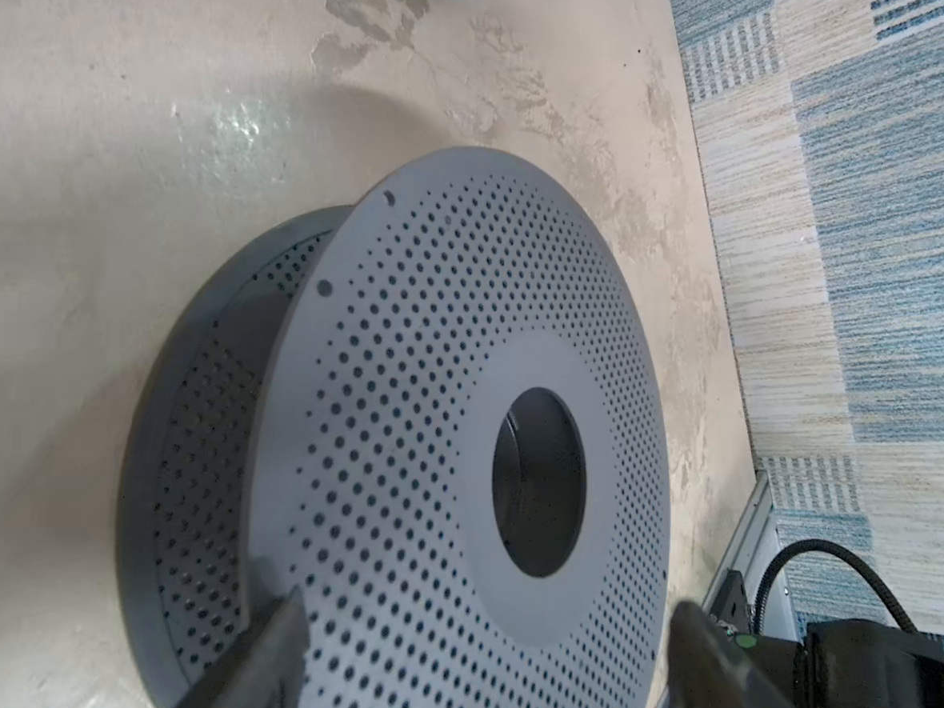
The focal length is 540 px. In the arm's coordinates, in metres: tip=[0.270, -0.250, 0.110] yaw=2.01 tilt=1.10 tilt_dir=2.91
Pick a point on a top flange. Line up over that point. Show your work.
Top flange: pixel (454, 443)
Where the gripper would land: (368, 616)
Error right in the picture ≈ 0.023 m
Error up in the picture ≈ 0.035 m
Picture right, in the arm's axes = (cos(yaw), sin(yaw)) = (cos(2.01), sin(2.01)) = (-0.425, 0.905)
Picture up, in the arm's axes = (-sin(yaw), cos(yaw)) = (-0.905, -0.425)
Move = error right × picture right + error up × picture up = 0.023 × (-0.425, 0.905) + 0.035 × (-0.905, -0.425) = (-0.041, 0.006) m
Target = tip + move = (0.270, -0.250) + (-0.041, 0.006) = (0.229, -0.244) m
Distance to move = √((-0.041)² + 0.006²) = 0.041 m
Already lined up (within 0.02 m)? 0.041 ≥ 0.02, so no
